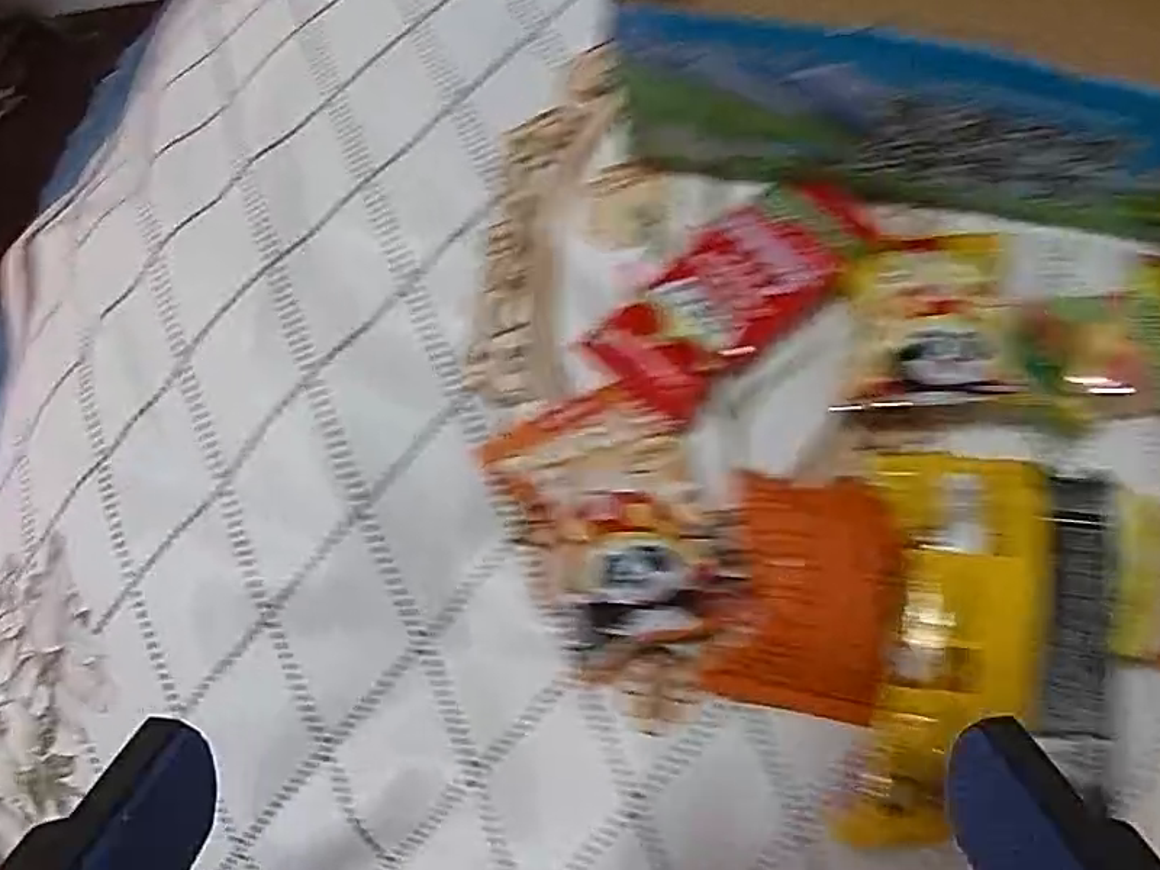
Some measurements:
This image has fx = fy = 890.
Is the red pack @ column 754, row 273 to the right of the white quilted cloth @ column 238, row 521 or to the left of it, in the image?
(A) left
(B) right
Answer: B
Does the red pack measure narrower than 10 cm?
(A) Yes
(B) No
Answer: A
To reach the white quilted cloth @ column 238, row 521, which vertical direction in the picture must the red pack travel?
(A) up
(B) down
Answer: B
